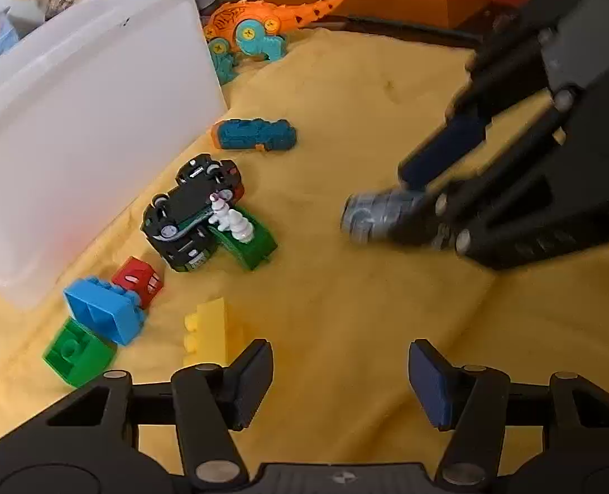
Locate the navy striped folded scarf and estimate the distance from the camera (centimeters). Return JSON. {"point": null, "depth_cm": null}
Let me check the distance from pixel (158, 59) to the green block at pixel (255, 245). I need it in centimeters. Return JSON. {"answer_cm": 15.3}
is pixel (484, 195) closer than 8 cm to the camera
Return JSON. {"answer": false}
